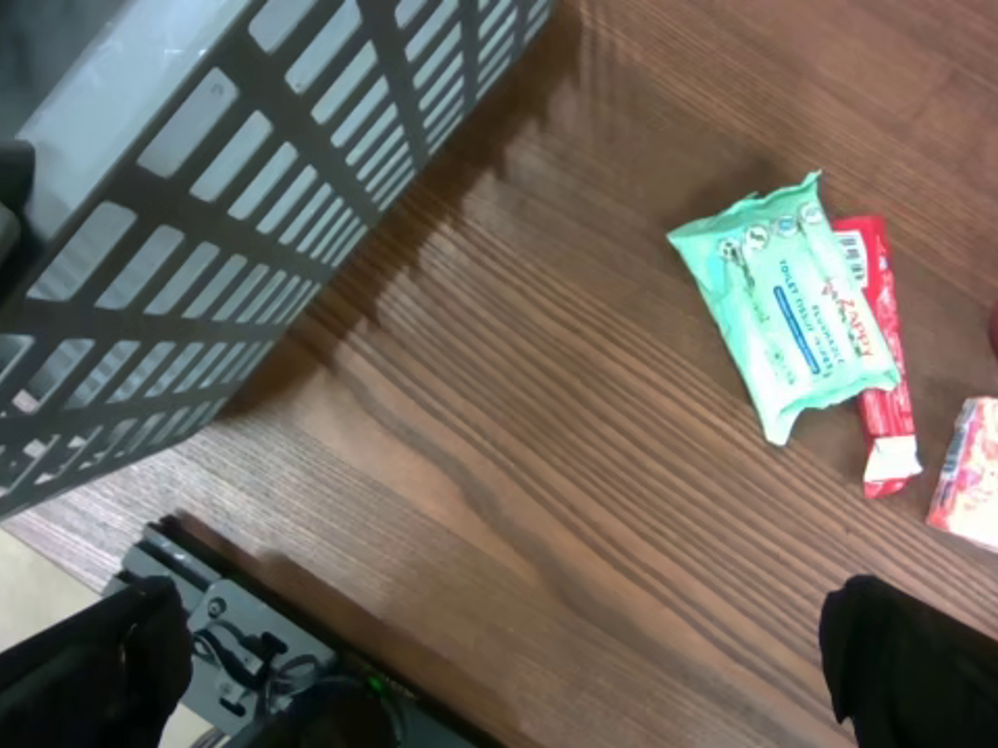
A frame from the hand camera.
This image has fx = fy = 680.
lateral correction for the grey plastic lattice basket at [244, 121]	Left.
lateral correction for the wipes pack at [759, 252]	13 cm to the right.
forward gap from the fingertips along the approach axis to the wipes pack	27 cm.
the red packet at [861, 235] L-R distance from jaws	19 cm to the right.
TCP to the red packet at [861, 235] along tool axis	29 cm.
Cam-frame end effector up/down to face the grey plastic lattice basket	Up.
forward reach from the gripper tips to the grey plastic lattice basket	10 cm.
